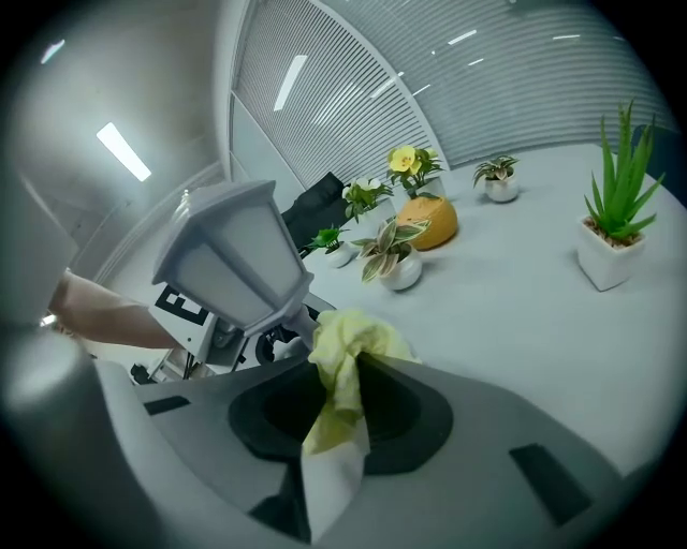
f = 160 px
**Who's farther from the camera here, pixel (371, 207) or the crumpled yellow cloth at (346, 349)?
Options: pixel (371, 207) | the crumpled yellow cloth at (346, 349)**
pixel (371, 207)

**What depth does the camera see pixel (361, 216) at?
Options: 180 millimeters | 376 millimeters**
376 millimeters

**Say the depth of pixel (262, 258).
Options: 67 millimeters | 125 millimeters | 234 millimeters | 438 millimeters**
67 millimeters

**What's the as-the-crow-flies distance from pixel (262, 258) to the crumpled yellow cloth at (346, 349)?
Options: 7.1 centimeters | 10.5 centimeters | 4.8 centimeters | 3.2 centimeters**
7.1 centimeters

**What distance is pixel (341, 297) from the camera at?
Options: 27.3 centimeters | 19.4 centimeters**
27.3 centimeters

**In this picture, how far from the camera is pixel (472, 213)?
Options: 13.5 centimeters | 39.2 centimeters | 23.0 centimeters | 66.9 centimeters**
23.0 centimeters

